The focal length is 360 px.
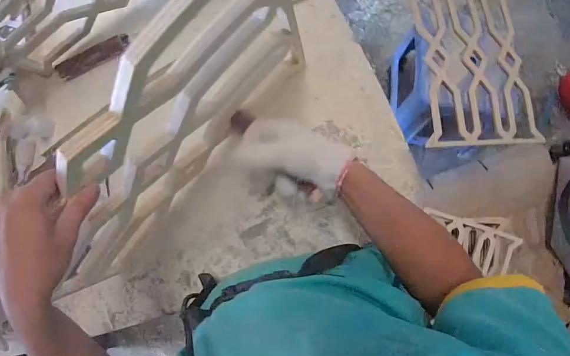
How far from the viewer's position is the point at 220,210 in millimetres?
519

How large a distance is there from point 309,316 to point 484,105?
0.772 m

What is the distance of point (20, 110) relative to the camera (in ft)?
1.837

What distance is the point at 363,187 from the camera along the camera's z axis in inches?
14.68

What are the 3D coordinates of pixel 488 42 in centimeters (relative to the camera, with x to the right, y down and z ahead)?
(53.9, -36.9, 80.2)

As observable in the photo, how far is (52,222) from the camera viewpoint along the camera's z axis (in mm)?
227

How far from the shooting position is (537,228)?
1.052 metres

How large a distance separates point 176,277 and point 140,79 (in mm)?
379

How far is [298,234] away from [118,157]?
0.292 m

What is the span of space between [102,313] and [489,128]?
3.072ft

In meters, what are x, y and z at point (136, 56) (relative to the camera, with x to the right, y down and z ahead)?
(-0.094, -0.080, 0.210)

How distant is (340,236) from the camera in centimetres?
49.4

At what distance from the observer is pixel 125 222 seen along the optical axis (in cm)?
39.3

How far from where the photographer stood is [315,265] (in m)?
0.375

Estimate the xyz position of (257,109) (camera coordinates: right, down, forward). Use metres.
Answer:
(-0.036, -0.092, 0.479)

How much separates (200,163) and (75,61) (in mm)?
322

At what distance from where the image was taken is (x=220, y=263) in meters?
0.515

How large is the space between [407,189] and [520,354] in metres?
0.330
